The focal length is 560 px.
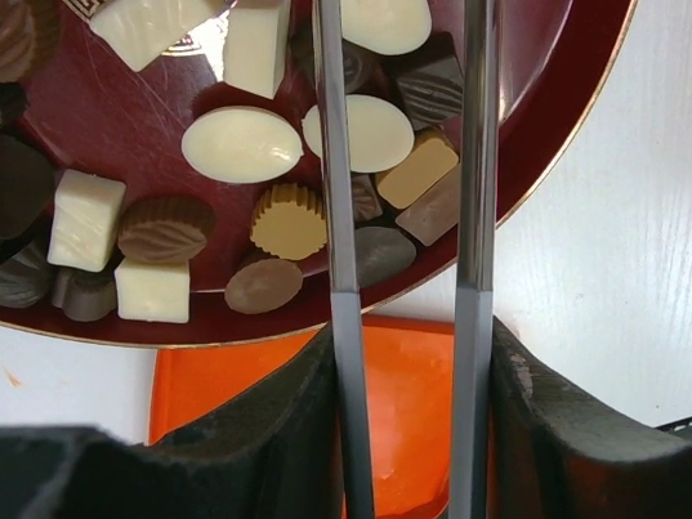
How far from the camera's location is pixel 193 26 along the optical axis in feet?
0.578

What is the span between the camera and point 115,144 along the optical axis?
0.214m

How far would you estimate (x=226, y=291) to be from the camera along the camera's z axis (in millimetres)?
241

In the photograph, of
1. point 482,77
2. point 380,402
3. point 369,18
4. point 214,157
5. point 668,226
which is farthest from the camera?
point 380,402

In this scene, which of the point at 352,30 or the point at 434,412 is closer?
the point at 352,30

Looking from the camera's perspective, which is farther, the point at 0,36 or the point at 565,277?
the point at 565,277

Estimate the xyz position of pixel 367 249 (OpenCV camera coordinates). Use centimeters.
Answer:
(1.0, -0.4, 22.9)

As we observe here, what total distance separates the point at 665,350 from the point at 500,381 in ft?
0.921

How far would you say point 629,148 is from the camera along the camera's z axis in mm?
232

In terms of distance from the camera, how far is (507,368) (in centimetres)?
9.9

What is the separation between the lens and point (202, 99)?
0.674 feet

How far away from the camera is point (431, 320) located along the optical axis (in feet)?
0.935

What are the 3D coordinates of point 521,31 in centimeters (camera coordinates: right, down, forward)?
(6.4, -8.4, 19.5)

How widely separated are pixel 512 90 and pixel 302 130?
0.082 m

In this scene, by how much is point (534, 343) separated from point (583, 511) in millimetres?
268

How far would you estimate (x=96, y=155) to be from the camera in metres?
0.216

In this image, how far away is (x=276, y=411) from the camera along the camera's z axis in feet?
0.280

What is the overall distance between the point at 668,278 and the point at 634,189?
6.9 cm

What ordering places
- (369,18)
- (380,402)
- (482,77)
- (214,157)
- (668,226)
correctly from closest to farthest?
1. (482,77)
2. (369,18)
3. (214,157)
4. (668,226)
5. (380,402)

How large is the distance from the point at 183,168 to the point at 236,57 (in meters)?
0.061

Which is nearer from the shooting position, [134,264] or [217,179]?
[217,179]

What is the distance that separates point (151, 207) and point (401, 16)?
0.118 meters

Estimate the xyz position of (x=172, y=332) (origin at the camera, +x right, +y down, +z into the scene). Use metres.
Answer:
(-0.072, 0.031, 0.246)
